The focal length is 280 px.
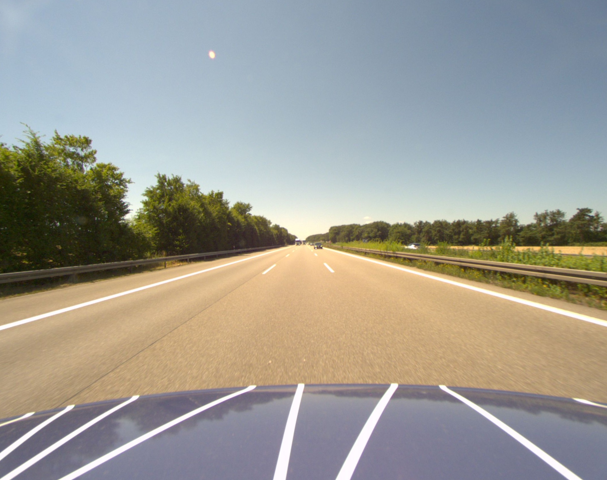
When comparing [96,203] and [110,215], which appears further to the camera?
[110,215]

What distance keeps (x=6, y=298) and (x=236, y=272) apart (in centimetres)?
918

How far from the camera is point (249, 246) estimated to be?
5441cm

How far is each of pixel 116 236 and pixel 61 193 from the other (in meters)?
4.51

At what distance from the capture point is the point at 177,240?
26.3m

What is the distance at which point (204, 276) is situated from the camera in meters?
14.4

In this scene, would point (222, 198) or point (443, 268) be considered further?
point (222, 198)

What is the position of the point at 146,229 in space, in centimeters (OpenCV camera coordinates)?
(-1247, -78, 2188)

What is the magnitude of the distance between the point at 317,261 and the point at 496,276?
45.3 ft

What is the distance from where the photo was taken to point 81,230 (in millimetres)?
15403

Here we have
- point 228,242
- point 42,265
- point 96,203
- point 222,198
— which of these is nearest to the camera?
point 42,265

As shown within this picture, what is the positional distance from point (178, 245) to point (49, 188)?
12850mm

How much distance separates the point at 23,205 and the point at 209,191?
86.6 ft

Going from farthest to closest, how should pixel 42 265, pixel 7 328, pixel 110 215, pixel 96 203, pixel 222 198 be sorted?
pixel 222 198
pixel 110 215
pixel 96 203
pixel 42 265
pixel 7 328

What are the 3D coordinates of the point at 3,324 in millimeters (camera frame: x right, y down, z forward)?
(-6857, 1920, 6198)

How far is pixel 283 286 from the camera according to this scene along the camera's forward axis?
33.9 feet

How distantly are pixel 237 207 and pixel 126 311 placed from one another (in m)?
50.0

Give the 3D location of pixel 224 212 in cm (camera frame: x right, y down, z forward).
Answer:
(-1254, -427, 4383)

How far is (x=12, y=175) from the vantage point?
11.8m

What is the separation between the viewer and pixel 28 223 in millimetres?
12518

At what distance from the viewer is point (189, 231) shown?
2668 centimetres

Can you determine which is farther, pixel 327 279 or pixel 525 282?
pixel 327 279

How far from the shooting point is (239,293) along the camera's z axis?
9.19 metres
